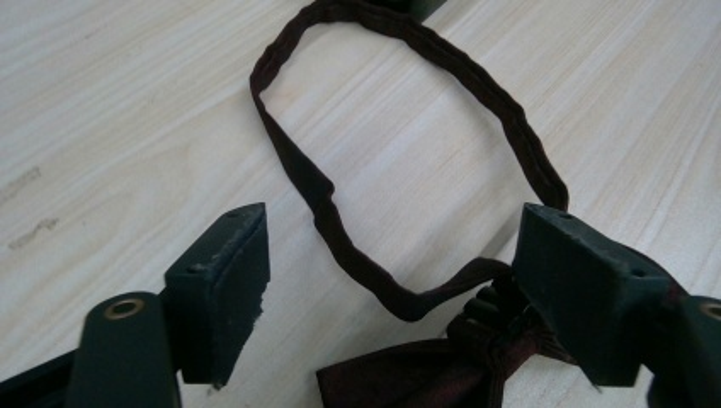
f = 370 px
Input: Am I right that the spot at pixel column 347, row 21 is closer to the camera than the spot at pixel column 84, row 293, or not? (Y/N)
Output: N
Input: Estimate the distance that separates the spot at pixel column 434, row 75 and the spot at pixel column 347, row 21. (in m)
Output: Straight-line distance, the spot at pixel column 434, row 75 to the spot at pixel column 347, row 21: 0.056 m.
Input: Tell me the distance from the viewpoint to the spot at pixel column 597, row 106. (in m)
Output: The camera is separated from the spot at pixel column 597, row 106 by 0.175 m.
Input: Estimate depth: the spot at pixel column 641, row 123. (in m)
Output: The depth of the spot at pixel column 641, row 123 is 0.171 m.
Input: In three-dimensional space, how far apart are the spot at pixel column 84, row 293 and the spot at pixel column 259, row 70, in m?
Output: The spot at pixel column 259, row 70 lies at a distance from the spot at pixel column 84, row 293 of about 0.118 m.
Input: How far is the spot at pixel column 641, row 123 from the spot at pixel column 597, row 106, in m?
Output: In the real scene, the spot at pixel column 641, row 123 and the spot at pixel column 597, row 106 are separated by 0.021 m, point to point.
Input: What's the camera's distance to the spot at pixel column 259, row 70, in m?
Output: The spot at pixel column 259, row 70 lies at roughly 0.175 m from the camera.
